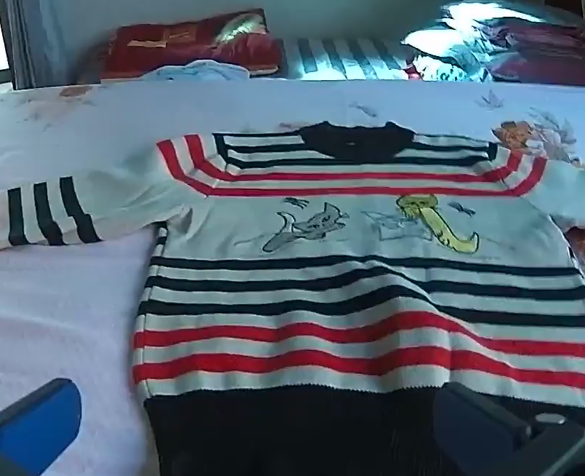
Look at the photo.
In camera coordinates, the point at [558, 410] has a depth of 38 cm.
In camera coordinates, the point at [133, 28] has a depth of 203 cm.
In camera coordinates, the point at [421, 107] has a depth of 86 cm.
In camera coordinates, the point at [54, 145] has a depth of 75 cm.
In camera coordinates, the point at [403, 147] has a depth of 73 cm.
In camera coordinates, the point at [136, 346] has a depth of 44 cm.
